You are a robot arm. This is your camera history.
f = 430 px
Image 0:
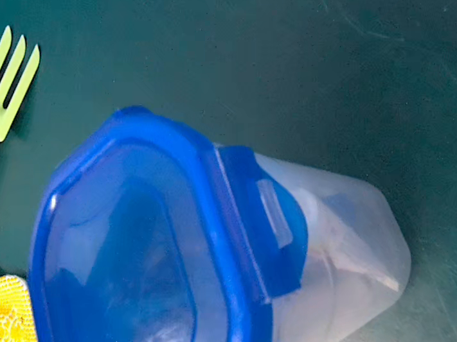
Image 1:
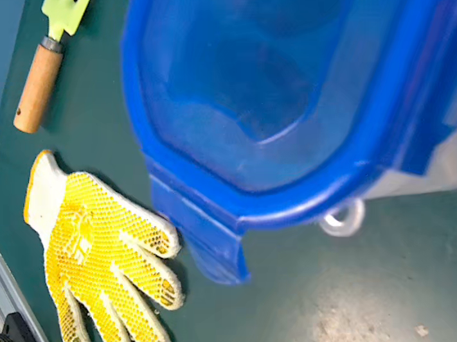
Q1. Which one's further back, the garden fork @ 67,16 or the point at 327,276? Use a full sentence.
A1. For the garden fork @ 67,16 versus the point at 327,276, the deeper object is the garden fork @ 67,16.

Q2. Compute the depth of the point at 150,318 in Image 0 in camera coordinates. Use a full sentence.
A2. Measured from the camera, the point at 150,318 in Image 0 is 11.4cm away.

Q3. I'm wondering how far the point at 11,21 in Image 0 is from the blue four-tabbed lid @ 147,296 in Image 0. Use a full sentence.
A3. The actual distance between the blue four-tabbed lid @ 147,296 in Image 0 and the point at 11,21 in Image 0 is close to 42.3cm.

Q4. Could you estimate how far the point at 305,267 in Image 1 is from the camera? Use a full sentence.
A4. From where the picture was taken, the point at 305,267 in Image 1 is about 24.6cm away.

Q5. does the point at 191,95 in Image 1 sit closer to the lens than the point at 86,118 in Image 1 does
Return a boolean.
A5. true

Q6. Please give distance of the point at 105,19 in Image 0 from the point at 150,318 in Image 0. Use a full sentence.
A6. The estimated distance from the point at 150,318 in Image 0 to the point at 105,19 in Image 0 is 30.1cm.

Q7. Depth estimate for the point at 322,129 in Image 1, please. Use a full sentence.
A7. From where the picture was taken, the point at 322,129 in Image 1 is about 8.1cm away.

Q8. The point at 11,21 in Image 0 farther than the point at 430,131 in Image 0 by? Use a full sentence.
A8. Along the optical axis, the point at 11,21 in Image 0 is offset behind the point at 430,131 in Image 0 by 24.6cm.

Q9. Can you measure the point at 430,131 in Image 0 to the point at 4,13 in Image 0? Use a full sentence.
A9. As the crow flies, the point at 430,131 in Image 0 to the point at 4,13 in Image 0 is 43.3cm.

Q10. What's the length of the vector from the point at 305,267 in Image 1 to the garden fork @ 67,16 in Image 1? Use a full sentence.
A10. The real-world distance between the point at 305,267 in Image 1 and the garden fork @ 67,16 in Image 1 is approximately 32.0cm.

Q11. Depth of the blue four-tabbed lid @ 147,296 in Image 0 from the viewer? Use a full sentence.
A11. The blue four-tabbed lid @ 147,296 in Image 0 lies at roughly 11.6cm from the camera.

